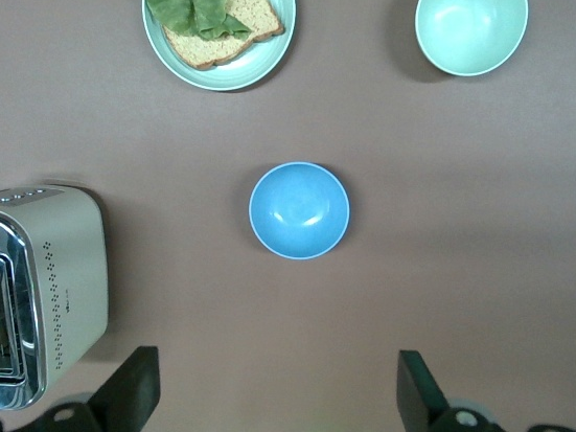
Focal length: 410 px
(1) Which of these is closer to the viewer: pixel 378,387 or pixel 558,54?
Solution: Pixel 558,54 is closer to the camera.
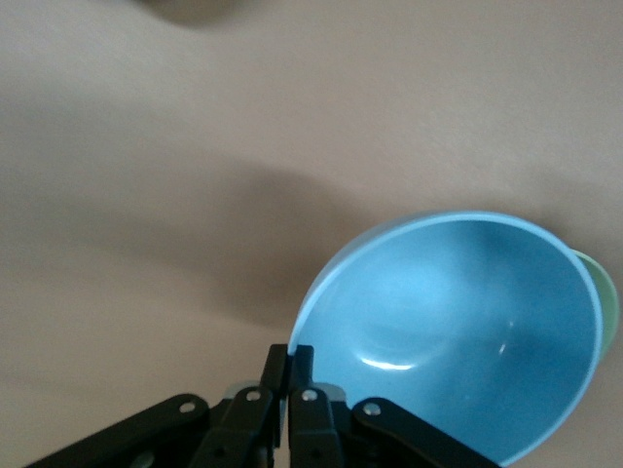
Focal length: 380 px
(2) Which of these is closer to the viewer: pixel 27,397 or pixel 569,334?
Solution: Pixel 569,334 is closer to the camera.
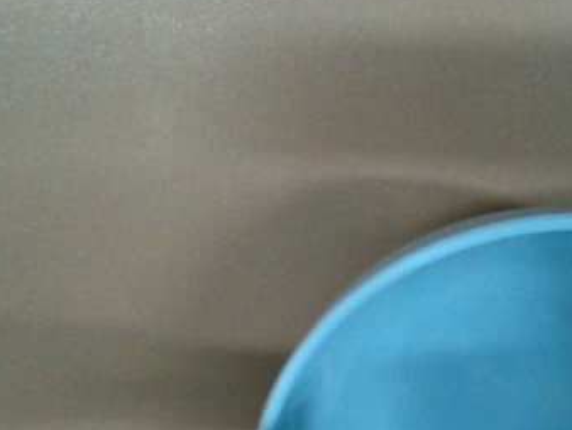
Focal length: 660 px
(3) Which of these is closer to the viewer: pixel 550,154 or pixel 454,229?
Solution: Pixel 454,229 is closer to the camera.
